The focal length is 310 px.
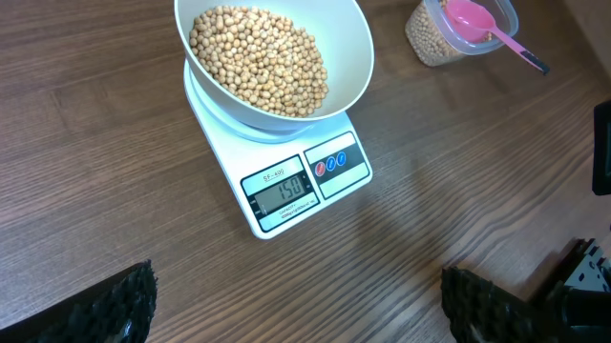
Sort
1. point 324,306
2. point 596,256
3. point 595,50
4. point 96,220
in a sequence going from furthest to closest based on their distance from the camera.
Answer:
point 595,50 > point 596,256 > point 324,306 > point 96,220

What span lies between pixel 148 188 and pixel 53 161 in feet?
0.244

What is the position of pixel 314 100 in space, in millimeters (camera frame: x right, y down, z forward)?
(8, -70, 301)

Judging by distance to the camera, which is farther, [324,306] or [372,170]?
[372,170]

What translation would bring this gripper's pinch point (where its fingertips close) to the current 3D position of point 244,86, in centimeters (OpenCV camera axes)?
(-5.1, -10.7, 16.8)

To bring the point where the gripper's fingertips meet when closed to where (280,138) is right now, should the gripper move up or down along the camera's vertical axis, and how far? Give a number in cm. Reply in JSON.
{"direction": "up", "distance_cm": 6.6}

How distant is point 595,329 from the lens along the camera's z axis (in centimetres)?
35.5

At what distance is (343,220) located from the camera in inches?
13.30

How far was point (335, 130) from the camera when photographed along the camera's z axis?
336mm

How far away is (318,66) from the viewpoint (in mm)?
316

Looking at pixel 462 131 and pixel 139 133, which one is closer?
pixel 139 133

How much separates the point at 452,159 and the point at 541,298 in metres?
0.226

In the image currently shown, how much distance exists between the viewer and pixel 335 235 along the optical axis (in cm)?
33.0

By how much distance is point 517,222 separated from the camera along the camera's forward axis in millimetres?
446

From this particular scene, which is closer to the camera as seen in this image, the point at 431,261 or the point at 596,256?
the point at 431,261

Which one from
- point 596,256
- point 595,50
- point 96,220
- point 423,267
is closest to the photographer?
point 96,220

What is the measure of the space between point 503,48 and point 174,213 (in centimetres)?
60.4

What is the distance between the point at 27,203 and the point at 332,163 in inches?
10.34

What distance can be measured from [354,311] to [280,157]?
0.572 ft

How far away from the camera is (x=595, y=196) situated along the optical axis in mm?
538

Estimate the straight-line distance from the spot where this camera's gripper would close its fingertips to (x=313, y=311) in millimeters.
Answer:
229

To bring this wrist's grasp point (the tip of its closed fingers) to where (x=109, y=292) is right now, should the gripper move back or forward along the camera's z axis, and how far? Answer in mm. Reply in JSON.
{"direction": "back", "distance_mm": 21}

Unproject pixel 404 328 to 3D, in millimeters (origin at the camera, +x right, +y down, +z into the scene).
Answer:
(106, 169, 333)

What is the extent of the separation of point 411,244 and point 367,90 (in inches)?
7.83

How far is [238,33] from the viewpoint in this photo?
280 mm

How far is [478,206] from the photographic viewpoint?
42.3 centimetres

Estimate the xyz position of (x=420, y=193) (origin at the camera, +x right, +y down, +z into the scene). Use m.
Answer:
(0.144, 0.027, 0.389)
